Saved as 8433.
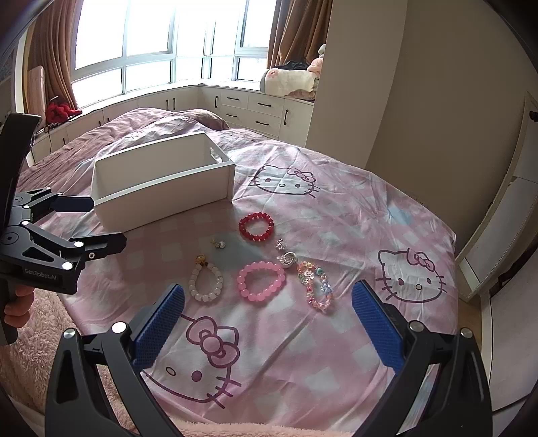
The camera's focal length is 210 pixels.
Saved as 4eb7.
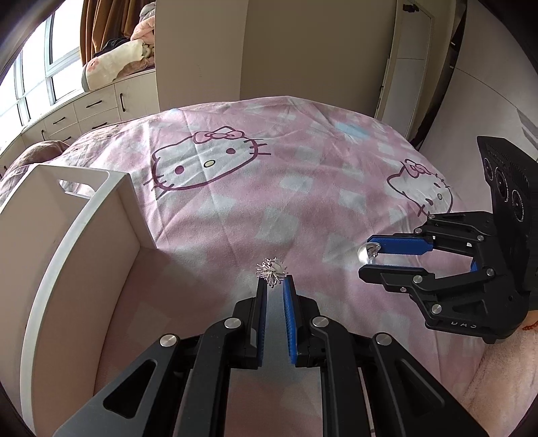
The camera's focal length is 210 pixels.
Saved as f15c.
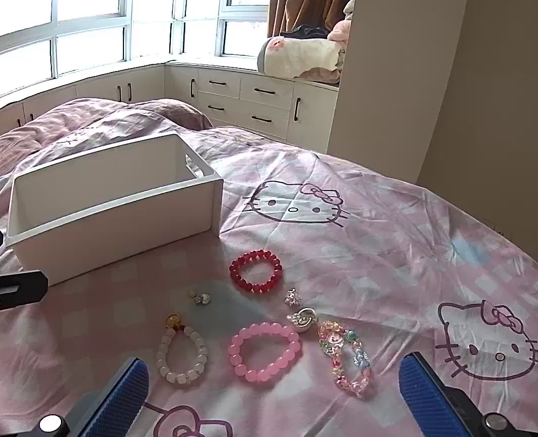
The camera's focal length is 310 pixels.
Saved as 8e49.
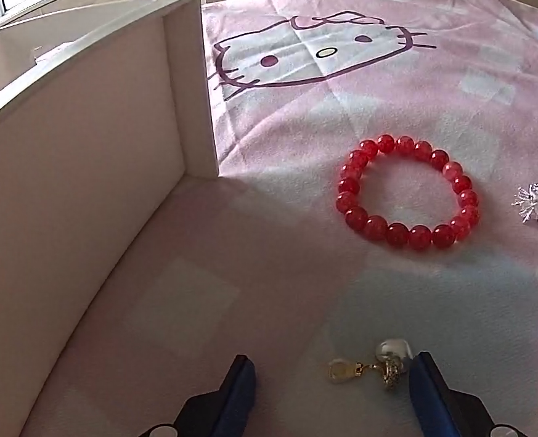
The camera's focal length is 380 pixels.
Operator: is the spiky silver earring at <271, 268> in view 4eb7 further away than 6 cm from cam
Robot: yes
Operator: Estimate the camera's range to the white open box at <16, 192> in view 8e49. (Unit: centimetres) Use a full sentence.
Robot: Along the camera's viewing axis, the white open box at <16, 192> in view 8e49 is 9.7 cm out.
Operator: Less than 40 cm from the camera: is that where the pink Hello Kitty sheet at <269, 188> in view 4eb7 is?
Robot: yes
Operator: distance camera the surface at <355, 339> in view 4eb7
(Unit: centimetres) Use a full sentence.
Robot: The estimated depth of the surface at <355, 339> in view 4eb7 from the camera is 7.5 cm.
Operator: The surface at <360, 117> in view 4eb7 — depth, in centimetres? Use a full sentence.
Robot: The estimated depth of the surface at <360, 117> in view 4eb7 from the camera is 45.2 cm.
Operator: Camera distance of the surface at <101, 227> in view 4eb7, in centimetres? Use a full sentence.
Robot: The camera is separated from the surface at <101, 227> in view 4eb7 by 11.1 cm.
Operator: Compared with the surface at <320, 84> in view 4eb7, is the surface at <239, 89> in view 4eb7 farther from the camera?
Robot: no
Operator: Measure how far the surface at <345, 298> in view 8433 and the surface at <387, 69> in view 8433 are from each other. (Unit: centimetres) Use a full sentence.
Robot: The actual distance between the surface at <345, 298> in view 8433 and the surface at <387, 69> in view 8433 is close to 103.2 cm.
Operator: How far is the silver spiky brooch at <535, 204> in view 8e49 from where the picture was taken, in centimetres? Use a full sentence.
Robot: Measured from the camera, the silver spiky brooch at <535, 204> in view 8e49 is 14.8 cm away.
